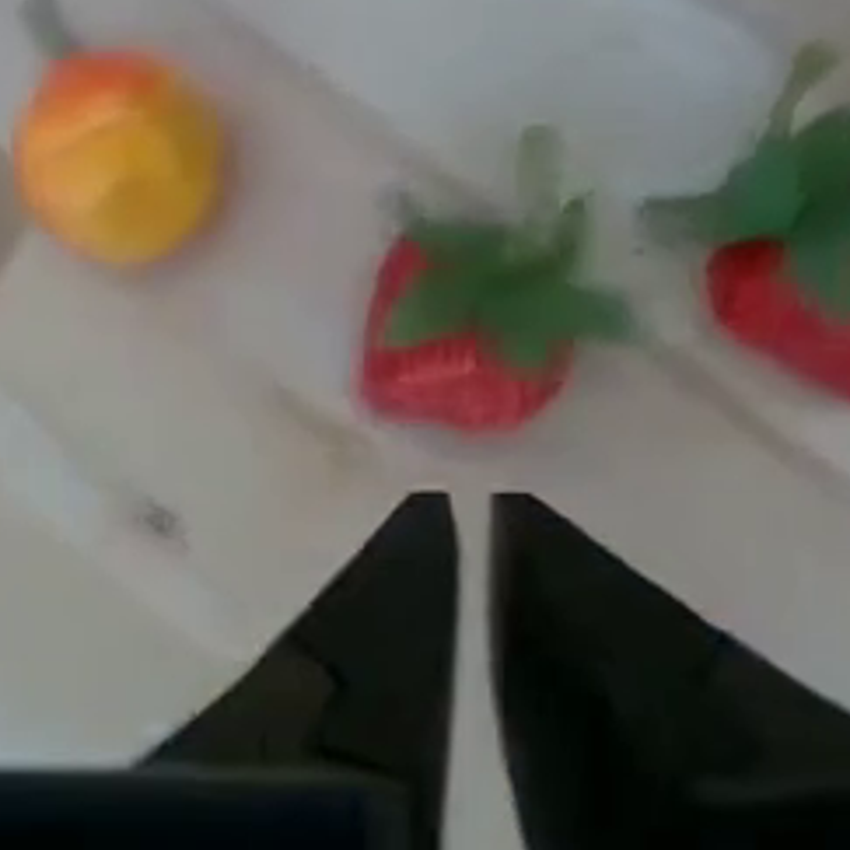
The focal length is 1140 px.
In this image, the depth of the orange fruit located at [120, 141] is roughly 16.7 centimetres.
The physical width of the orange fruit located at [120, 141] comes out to 3.0 centimetres.
